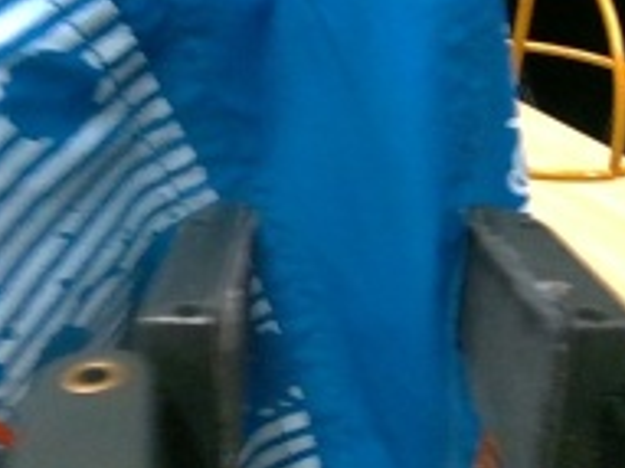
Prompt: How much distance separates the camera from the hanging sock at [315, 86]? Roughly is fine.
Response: 121 mm.

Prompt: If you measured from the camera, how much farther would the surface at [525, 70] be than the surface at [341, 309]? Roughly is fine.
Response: 1581 mm.

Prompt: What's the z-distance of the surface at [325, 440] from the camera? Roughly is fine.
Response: 135 mm.

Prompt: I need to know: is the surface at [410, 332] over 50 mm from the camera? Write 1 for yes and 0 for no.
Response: 1

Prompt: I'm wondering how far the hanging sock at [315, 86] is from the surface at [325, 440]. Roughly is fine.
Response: 66 mm.

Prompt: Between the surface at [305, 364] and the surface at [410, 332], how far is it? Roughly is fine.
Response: 29 mm.

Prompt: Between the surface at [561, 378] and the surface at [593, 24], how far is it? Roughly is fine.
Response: 1716 mm.

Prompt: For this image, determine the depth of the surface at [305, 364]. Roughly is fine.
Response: 131 mm.

